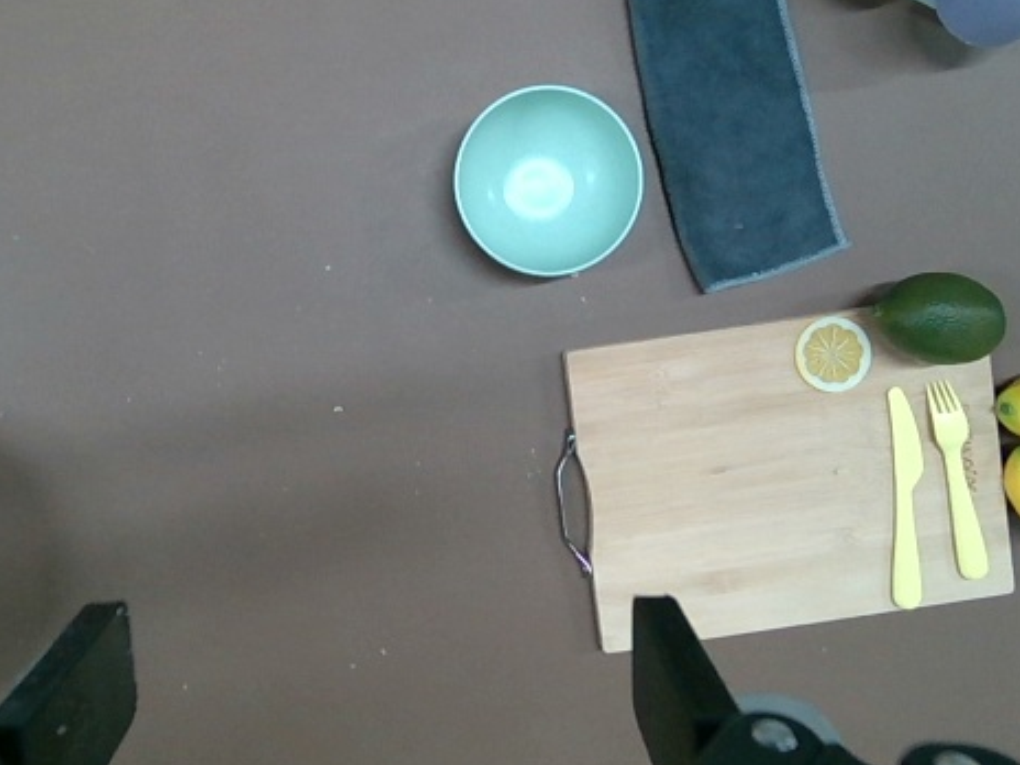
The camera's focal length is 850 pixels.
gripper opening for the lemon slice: 58 millimeters
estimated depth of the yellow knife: 656 millimeters
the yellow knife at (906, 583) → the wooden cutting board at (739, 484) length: 154 millimeters
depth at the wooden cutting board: 653 millimeters
